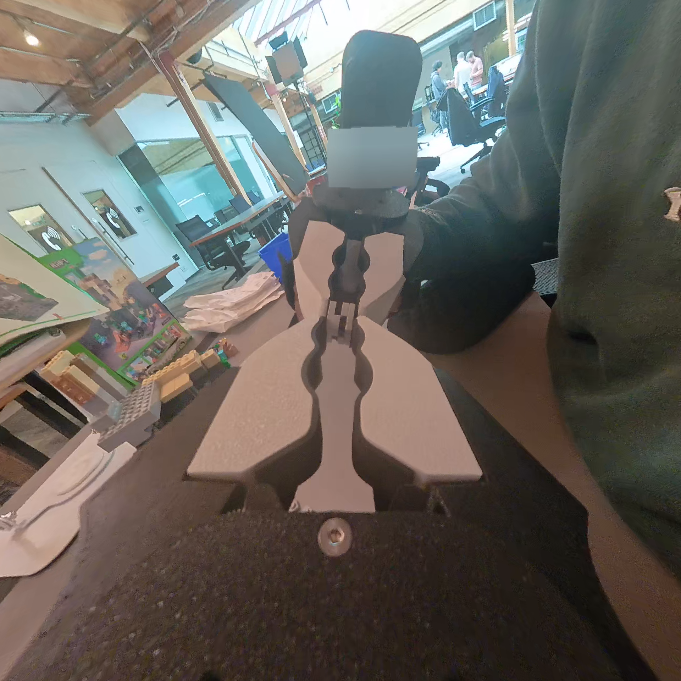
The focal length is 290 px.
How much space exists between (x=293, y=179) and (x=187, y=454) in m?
1.234

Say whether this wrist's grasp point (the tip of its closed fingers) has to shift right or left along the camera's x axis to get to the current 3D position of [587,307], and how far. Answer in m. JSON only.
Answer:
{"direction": "right", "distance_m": 0.180}

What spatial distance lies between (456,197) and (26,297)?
1.812 feet

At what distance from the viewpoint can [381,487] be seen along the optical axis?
0.073 metres

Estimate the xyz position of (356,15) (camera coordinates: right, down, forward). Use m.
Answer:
(0.269, -5.433, 4.770)

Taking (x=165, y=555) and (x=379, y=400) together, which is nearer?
(x=165, y=555)

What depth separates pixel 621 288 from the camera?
0.571 ft

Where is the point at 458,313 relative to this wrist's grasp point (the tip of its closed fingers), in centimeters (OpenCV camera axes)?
(13.4, -2.1, 17.9)

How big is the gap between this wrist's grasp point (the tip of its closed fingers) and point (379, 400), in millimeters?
68

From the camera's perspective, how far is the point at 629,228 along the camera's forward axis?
0.541ft

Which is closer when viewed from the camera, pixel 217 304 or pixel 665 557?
pixel 665 557

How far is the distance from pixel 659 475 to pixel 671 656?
7.0 cm

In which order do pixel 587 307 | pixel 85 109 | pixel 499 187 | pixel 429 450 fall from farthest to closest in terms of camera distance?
pixel 85 109 > pixel 499 187 > pixel 587 307 > pixel 429 450

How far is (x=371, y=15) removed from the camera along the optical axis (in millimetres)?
4745

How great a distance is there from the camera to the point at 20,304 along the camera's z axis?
354 mm

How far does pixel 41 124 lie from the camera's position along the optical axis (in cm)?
413.8

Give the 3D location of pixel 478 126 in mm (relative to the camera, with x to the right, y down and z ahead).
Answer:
(1669, -2591, 3452)

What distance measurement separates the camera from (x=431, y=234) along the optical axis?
1.010ft

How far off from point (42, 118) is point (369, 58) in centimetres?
642.7

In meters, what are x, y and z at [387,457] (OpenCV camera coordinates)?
(0.011, 0.027, 0.067)

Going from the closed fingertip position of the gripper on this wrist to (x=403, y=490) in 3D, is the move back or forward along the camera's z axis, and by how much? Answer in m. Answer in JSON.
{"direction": "back", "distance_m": 0.084}

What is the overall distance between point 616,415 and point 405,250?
0.158 metres

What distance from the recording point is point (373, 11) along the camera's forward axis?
15.468 ft

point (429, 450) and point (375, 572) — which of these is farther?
point (429, 450)

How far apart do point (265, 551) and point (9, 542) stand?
1.700ft

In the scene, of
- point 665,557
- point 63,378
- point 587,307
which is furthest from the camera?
point 63,378

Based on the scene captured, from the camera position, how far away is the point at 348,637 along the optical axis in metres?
0.039
